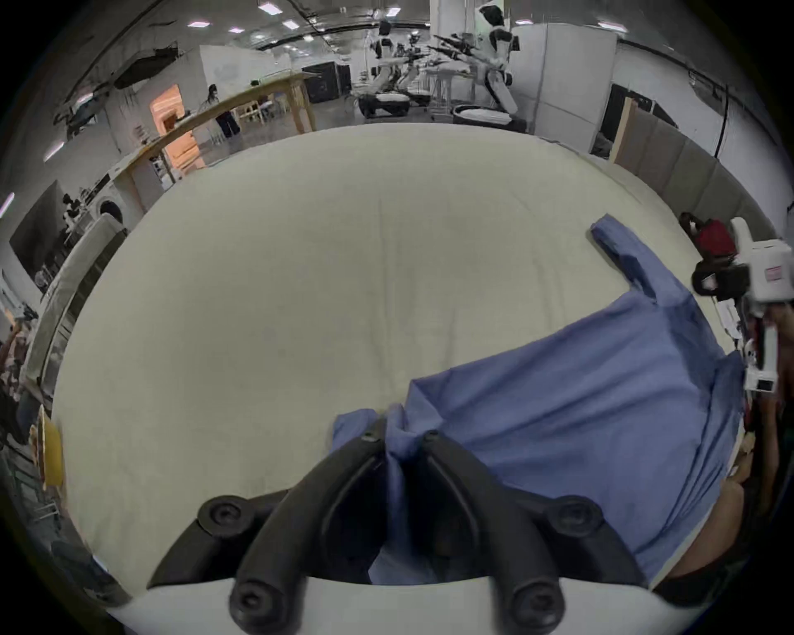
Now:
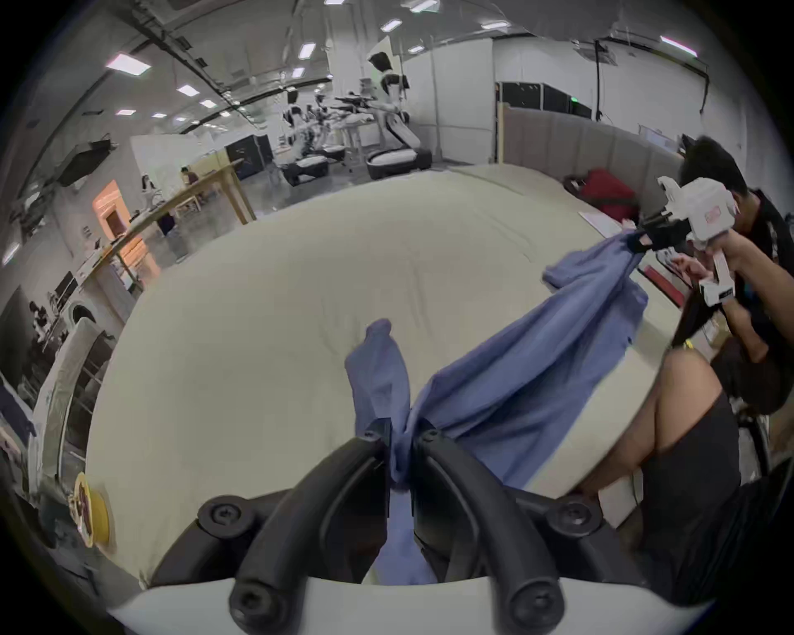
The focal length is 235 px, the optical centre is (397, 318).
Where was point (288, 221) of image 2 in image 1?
[355, 139]
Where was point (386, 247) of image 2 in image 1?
[500, 208]
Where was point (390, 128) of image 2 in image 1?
[488, 84]
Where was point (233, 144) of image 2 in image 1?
[311, 67]
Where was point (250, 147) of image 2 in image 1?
[328, 73]
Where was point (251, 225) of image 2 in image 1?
[308, 136]
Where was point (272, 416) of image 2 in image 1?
[242, 481]
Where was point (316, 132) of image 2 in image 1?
[403, 72]
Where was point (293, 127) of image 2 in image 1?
[380, 58]
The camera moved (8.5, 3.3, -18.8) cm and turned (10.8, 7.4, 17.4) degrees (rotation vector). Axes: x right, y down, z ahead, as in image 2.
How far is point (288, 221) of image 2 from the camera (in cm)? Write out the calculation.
In image 1: (355, 139)
Lens distortion: too large to triangulate
Estimated depth ~ 74.6 cm
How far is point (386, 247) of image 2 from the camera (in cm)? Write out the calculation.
In image 1: (500, 208)
Lens distortion: too large to triangulate
Estimated depth ~ 51.0 cm
